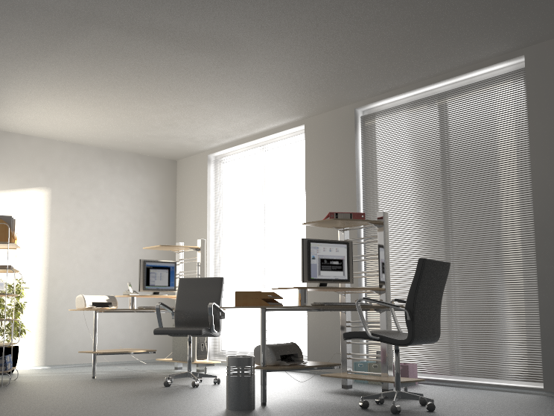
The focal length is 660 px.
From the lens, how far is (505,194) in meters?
5.99

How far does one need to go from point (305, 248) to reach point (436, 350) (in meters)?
1.81

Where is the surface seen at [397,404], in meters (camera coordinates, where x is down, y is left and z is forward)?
(1.46, -0.90, 4.91)

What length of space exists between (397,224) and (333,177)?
3.38ft

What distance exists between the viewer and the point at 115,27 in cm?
541

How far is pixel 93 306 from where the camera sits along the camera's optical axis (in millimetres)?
7222

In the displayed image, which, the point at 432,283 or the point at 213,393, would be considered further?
the point at 213,393

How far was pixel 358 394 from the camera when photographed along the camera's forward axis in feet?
18.2

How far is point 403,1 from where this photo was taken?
5.03 metres

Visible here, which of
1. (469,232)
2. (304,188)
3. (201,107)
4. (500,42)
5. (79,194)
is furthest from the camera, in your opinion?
(79,194)

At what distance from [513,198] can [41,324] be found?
5888 millimetres

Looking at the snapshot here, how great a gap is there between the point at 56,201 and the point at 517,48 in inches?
233

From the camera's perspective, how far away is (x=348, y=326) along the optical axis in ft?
19.8

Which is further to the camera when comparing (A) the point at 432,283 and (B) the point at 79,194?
(B) the point at 79,194

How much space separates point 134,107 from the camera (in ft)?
24.5

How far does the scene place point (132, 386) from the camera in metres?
6.15

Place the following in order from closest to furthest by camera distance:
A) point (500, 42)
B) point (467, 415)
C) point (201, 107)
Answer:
point (467, 415), point (500, 42), point (201, 107)

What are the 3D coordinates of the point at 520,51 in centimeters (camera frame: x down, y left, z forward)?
(-138, -216, 595)

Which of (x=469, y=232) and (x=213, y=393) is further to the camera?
(x=469, y=232)

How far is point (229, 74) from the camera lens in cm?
650

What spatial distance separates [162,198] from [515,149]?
544 cm

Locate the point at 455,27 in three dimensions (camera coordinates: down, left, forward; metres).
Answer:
(-1.47, -1.46, 5.49)

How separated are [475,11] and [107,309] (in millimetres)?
4517
